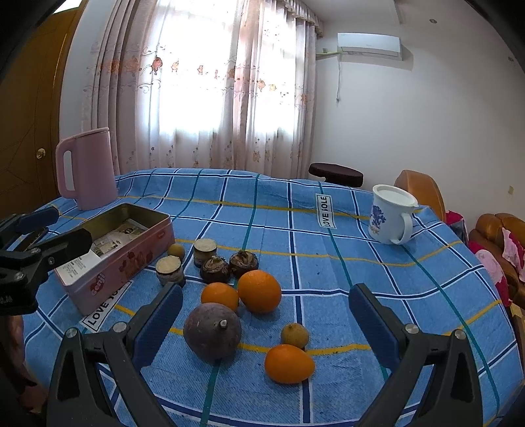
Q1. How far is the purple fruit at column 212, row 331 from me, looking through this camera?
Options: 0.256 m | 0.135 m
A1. 0.135 m

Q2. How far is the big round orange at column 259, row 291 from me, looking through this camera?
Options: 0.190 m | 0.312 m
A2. 0.190 m

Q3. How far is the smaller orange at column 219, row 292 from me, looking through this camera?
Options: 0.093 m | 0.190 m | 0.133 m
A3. 0.190 m

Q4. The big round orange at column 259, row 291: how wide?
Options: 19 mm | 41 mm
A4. 41 mm

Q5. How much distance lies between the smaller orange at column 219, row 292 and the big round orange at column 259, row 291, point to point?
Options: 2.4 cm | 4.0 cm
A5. 4.0 cm

